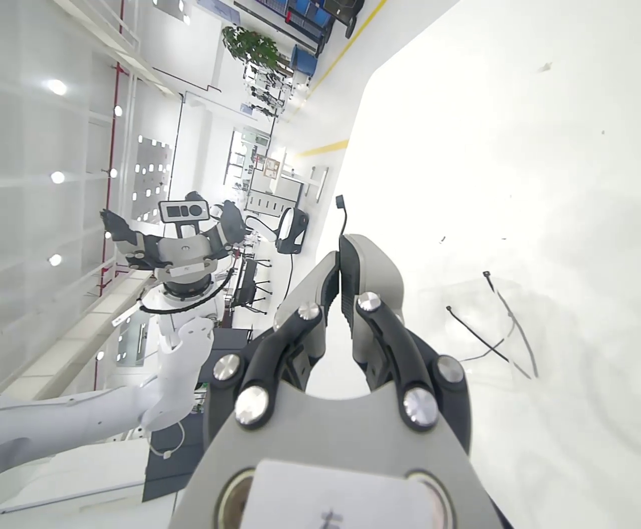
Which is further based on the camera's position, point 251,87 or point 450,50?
point 251,87

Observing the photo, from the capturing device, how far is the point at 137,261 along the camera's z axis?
0.264 meters

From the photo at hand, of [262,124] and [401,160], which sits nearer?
[401,160]

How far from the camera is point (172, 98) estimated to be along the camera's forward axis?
219.47 inches

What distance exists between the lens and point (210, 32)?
492.5 centimetres

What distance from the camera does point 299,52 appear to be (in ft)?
13.197

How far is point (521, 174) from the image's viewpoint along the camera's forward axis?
23.6 cm

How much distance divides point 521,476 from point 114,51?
7.726 m

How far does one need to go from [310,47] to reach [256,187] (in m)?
2.794

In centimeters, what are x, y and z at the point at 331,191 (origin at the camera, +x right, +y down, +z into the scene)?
(-9.9, -65.9, 262.5)

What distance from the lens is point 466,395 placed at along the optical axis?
64 mm

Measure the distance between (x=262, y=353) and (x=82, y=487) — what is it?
607.4 cm

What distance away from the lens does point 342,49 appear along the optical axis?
3.129 m

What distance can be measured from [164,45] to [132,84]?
123.1 centimetres

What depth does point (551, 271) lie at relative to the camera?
19.9 cm

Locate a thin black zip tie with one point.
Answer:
(340, 201)

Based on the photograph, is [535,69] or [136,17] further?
[136,17]

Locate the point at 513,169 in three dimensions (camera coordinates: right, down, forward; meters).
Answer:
(0.190, -0.085, 0.244)
